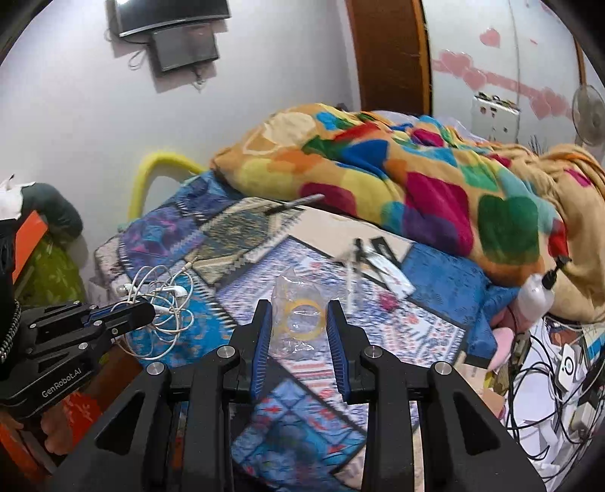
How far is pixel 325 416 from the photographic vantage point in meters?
0.197

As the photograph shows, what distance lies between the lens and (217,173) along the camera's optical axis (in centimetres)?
73.6

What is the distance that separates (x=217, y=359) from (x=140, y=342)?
38.9 centimetres

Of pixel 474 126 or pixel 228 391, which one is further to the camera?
pixel 474 126

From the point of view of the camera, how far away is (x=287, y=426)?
196 millimetres

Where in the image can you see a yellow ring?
(300, 314)

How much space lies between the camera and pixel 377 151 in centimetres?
47.7

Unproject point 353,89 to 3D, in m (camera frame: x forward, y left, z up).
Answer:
(2.242, -0.702, 1.922)

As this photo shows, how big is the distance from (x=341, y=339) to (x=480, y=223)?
1.308 feet

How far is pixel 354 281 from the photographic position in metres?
0.318

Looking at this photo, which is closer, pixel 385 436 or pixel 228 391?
pixel 385 436

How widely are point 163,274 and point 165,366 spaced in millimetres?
404

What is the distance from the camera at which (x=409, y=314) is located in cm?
26.2

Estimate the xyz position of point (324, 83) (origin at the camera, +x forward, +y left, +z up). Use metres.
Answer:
(1.869, -0.290, 1.660)

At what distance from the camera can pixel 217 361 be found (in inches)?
2.83

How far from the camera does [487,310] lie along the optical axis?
0.829 feet

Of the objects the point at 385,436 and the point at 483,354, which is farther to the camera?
the point at 483,354

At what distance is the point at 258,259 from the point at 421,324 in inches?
10.66

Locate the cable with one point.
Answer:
(163, 302)
